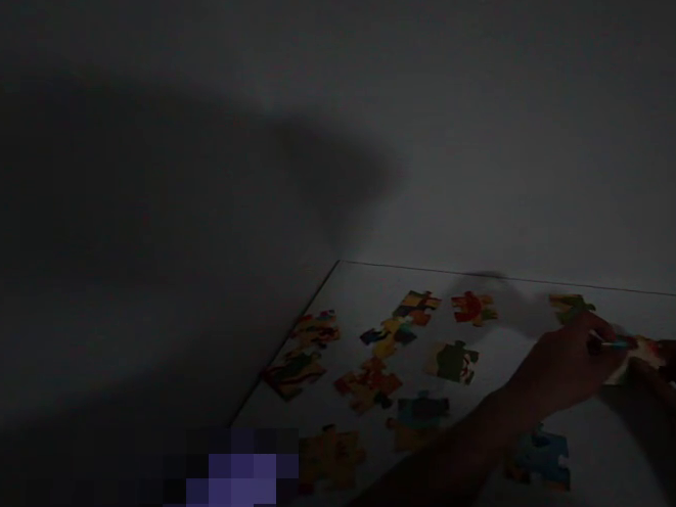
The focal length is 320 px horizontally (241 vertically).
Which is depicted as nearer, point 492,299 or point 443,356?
point 443,356

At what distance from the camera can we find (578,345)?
247mm

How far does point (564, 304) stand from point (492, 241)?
0.162 m

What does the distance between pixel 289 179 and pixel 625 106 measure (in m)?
0.530

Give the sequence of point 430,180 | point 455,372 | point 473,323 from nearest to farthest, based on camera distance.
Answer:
point 455,372
point 473,323
point 430,180

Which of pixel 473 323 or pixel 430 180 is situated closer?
pixel 473 323

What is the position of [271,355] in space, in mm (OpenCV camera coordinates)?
(-74, 169, 459)

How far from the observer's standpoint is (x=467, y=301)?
44.1cm

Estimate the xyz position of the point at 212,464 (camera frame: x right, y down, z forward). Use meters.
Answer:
(-0.094, 0.230, 0.325)

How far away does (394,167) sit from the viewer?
1.544 feet

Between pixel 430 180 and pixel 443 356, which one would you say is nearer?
pixel 443 356

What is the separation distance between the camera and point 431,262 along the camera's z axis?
49.4 centimetres

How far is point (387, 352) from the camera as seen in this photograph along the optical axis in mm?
411

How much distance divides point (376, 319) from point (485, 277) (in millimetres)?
187

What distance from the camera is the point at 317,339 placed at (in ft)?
1.497

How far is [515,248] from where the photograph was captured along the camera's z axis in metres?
0.438

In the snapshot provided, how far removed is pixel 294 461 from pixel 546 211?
0.494 m

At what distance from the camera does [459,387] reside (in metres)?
0.352

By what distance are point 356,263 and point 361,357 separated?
0.642 feet

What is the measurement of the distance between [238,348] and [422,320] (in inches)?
9.26

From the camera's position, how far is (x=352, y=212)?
50.4 cm

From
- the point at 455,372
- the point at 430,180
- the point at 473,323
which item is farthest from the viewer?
the point at 430,180

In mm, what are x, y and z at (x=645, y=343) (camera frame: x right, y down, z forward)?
(295, 122, 247)
